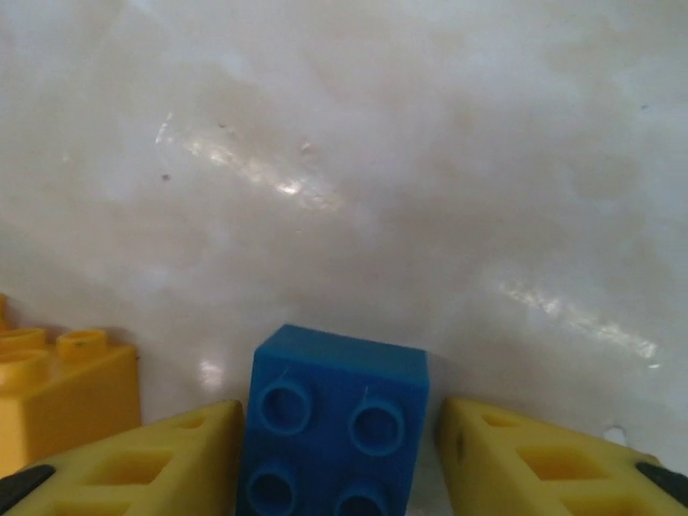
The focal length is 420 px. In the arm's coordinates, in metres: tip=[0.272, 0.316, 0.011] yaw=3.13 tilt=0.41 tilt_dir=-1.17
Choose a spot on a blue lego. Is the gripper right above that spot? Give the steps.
Blue lego: pixel (338, 402)
Going straight down, the gripper lands at: (347, 422)
Error right in the image ≈ 0.001 m
Error up in the image ≈ 0.010 m
Image right, in the arm's axes = (cos(yaw), sin(yaw)) = (cos(3.13), sin(3.13)) = (-1.000, 0.012)
Image up, in the arm's axes = (-sin(yaw), cos(yaw)) = (-0.012, -1.000)
Move = error right × image right + error up × image up = 0.001 × (-1.000, 0.012) + 0.010 × (-0.012, -1.000) = (-0.001, -0.010) m
New position = tip + move = (0.272, 0.316) + (-0.001, -0.010) = (0.271, 0.306) m
Length of the move = √((-0.001)² + (-0.010)²) = 0.010 m
Lined up (within 0.02 m)? 0.010 < 0.02, so yes
